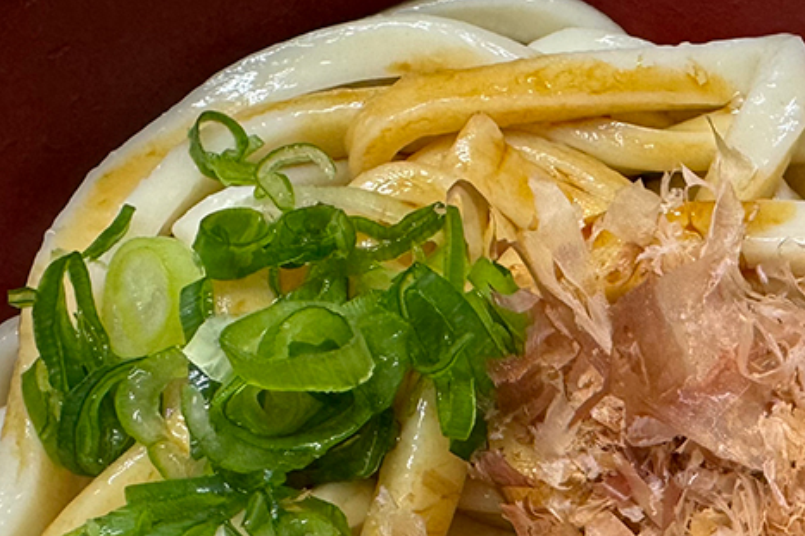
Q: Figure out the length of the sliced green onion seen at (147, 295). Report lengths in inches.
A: Somewhere around 0.6 inches.
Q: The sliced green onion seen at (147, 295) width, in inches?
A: Around 0.3 inches, I'd say.
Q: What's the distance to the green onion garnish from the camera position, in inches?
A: It's roughly 8.7 inches from the lens.
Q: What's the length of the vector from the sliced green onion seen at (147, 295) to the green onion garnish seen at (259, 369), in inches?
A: Looks like 1.0 inches.
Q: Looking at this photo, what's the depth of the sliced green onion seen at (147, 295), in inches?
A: Estimated at 9.4 inches.
